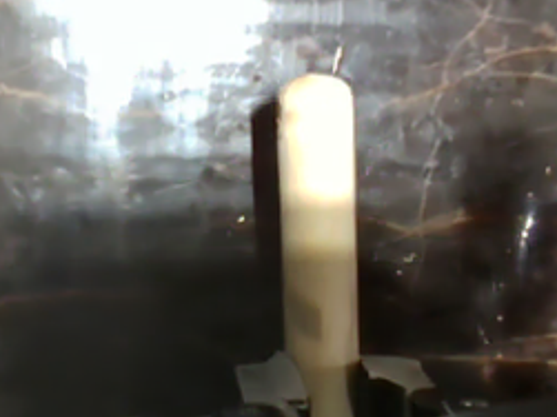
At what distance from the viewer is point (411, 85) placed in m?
0.234

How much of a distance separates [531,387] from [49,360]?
0.366 ft

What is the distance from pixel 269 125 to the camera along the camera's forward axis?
229mm

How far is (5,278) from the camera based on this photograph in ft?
0.726

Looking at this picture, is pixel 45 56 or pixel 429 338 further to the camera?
pixel 429 338

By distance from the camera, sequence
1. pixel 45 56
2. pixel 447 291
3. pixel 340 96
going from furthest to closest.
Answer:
pixel 447 291 → pixel 45 56 → pixel 340 96

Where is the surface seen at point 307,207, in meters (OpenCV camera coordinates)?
(0.005, 0.000, 0.190)

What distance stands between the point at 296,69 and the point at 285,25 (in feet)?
0.034

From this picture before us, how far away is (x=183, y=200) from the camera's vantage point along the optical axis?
0.227m

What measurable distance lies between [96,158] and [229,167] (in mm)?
30

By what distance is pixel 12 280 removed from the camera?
0.222m

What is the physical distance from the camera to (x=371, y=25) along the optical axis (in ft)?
0.759

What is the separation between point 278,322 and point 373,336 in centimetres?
2.2

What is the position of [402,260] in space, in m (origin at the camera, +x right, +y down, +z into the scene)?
(0.028, 0.012, 0.237)

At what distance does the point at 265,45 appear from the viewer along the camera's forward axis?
0.228 m

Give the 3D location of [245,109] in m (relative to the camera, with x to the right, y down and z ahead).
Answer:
(-0.007, -0.022, 0.228)

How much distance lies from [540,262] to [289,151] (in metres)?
0.081

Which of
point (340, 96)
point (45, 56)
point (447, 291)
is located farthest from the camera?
point (447, 291)

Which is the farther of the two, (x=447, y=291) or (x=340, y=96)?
(x=447, y=291)

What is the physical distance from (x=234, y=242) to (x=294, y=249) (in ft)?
0.130

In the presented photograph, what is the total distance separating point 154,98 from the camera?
224 millimetres

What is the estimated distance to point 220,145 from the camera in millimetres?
228
